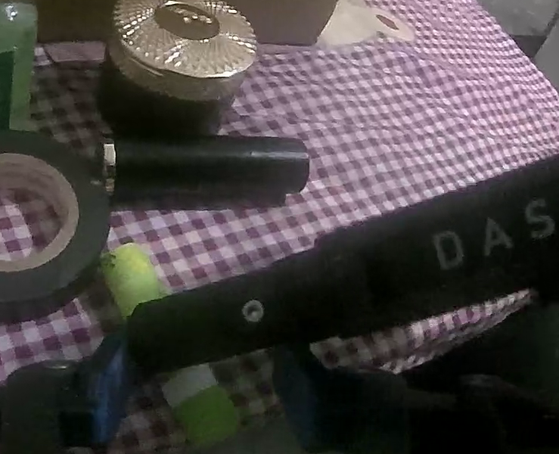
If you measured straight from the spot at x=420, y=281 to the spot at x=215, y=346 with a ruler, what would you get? 5.0 cm
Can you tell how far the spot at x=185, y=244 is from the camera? 19.6 cm
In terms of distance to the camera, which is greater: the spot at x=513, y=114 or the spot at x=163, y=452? The spot at x=513, y=114
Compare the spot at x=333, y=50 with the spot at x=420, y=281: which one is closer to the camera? The spot at x=420, y=281
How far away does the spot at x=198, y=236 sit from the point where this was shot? 20.0 cm
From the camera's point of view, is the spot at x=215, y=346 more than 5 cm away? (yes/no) Yes
